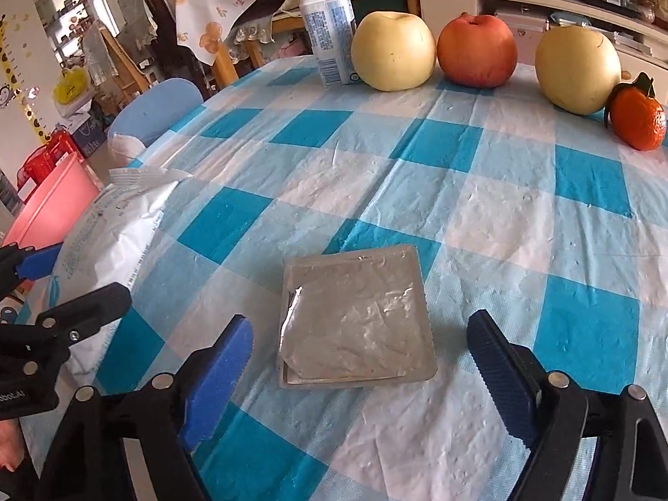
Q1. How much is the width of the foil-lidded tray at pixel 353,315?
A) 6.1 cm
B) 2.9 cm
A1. A

